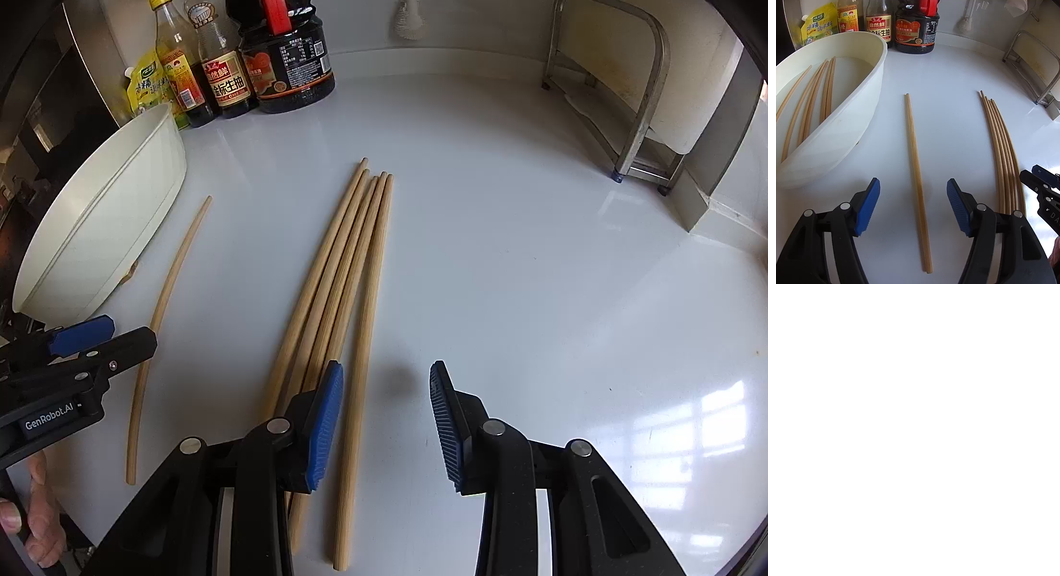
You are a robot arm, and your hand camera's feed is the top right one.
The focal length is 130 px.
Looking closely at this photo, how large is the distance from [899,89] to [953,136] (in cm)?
11.2

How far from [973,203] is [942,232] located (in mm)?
67

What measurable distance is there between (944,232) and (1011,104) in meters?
0.273

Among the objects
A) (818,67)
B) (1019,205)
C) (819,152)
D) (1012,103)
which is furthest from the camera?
(1012,103)

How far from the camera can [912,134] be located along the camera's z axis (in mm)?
164

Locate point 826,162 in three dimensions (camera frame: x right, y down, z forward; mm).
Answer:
(-80, 18, 97)

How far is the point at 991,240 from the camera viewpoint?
46 mm

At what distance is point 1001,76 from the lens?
0.927 ft

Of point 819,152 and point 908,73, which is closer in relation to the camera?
point 819,152

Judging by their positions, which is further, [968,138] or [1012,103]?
[1012,103]

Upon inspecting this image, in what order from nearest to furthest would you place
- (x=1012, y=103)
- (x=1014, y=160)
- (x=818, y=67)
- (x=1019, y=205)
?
(x=1019, y=205) < (x=1014, y=160) < (x=818, y=67) < (x=1012, y=103)

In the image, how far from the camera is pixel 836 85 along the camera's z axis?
0.164 m

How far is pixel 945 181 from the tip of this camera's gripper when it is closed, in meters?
0.039

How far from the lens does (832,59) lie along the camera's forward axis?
7.70 inches

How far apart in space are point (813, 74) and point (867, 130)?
18.2 centimetres

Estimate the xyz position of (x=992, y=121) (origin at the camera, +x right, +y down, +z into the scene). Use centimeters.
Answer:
(12.0, -3.3, 18.9)

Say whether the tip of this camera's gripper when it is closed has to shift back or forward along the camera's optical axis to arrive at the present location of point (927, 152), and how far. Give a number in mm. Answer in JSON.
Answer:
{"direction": "forward", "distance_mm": 28}

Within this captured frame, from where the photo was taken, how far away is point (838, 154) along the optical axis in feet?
0.353

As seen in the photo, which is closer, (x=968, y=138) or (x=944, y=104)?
(x=968, y=138)

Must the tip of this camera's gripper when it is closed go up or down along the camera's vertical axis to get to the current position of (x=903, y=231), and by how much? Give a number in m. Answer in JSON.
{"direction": "down", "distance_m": 0.053}

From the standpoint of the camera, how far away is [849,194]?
4.87 inches

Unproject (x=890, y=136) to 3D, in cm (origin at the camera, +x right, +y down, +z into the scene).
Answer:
(-3.3, -0.7, 16.2)

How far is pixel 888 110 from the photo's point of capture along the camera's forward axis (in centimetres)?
18.0

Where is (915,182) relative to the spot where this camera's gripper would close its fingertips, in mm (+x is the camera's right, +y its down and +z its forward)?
(2, 5, 10)

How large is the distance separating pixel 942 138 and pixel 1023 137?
0.167m

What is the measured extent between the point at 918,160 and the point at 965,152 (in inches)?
2.41

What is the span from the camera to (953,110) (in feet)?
0.633
